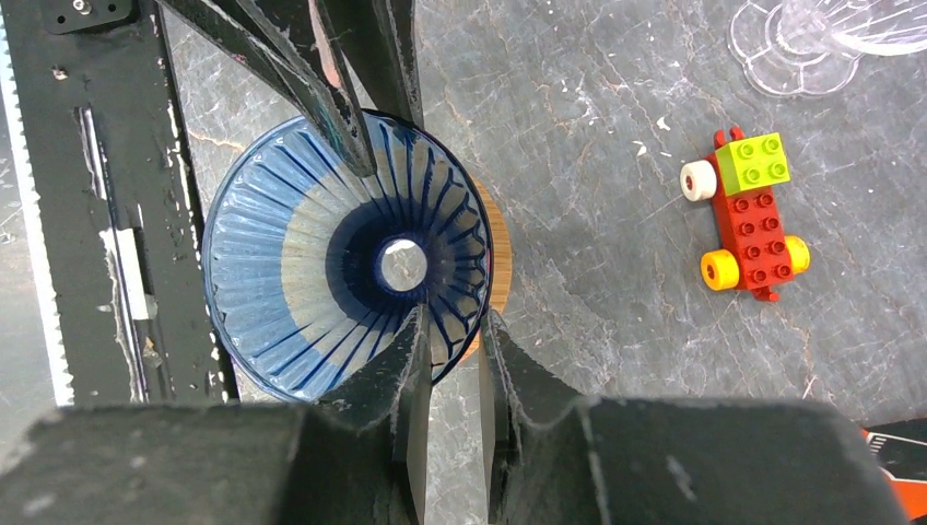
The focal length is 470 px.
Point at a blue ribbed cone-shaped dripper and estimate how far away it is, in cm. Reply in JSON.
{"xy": [307, 224], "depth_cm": 18.2}
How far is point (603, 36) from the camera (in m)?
0.349
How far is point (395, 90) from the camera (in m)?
0.133
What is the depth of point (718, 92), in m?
0.344
